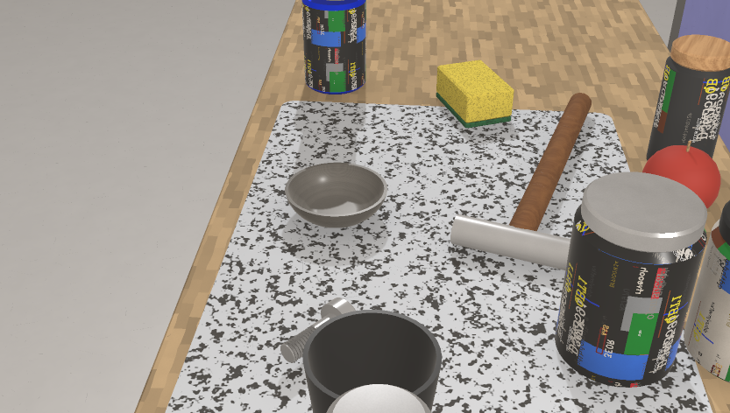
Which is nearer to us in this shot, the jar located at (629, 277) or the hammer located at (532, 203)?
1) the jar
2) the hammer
1) the jar
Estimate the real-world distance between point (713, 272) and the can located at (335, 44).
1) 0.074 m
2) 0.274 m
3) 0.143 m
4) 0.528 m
4) 0.528 m
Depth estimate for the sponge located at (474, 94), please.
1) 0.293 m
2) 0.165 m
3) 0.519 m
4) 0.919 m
4) 0.919 m
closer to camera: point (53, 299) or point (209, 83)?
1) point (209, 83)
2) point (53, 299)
2) point (53, 299)
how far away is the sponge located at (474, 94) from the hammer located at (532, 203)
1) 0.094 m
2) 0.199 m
2) 0.199 m
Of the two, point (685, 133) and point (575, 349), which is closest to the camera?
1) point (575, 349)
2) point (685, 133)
1) point (575, 349)
